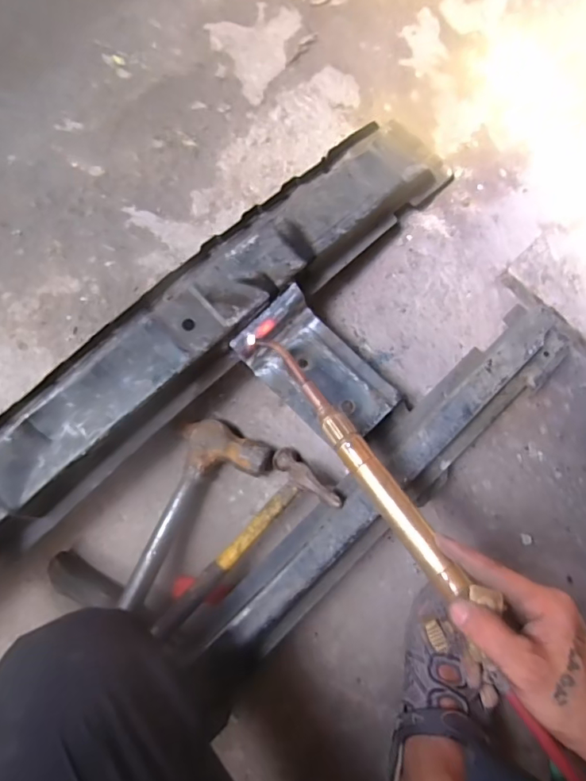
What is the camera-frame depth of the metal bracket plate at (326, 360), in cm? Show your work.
Opposite edges: (259, 314), (370, 431)
Physical size across the line of sight ≈ 17.8 cm
Apparent size = sqrt((370 - 259)^2 + (431 - 314)^2) = 161 px
Focal length ≈ 480 px
Distance = focal length * physical size / apparent size = 480 * 17.8 / 161 = 53.1 cm
